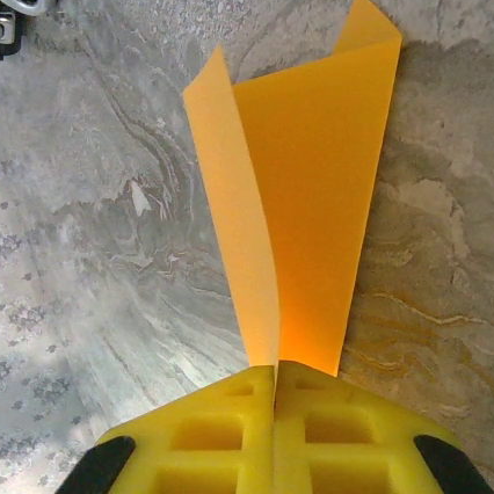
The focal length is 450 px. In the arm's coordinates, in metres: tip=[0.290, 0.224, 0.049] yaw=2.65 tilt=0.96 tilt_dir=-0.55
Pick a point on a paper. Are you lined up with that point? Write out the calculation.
Paper: at (287, 139)
Going straight down, the gripper lands at: (384, 328)
Offset right in the picture ≈ -0.025 m
Offset up in the picture ≈ 0.043 m
Picture right, in the arm's axes = (cos(yaw), sin(yaw)) = (cos(2.65), sin(2.65)) = (-0.882, 0.472)
Picture up, in the arm's axes = (-sin(yaw), cos(yaw)) = (-0.472, -0.882)
Move = offset right · picture right + offset up · picture up = -0.025 · (-0.882, 0.472) + 0.043 · (-0.472, -0.882) = (0.002, -0.050) m
Target = tip + move = (0.290, 0.224) + (0.002, -0.050) = (0.292, 0.174) m
Distance to move = √(0.002² + (-0.050)²) = 0.050 m
Lined up (within 0.02 m)? 0.050 ≥ 0.02, so no
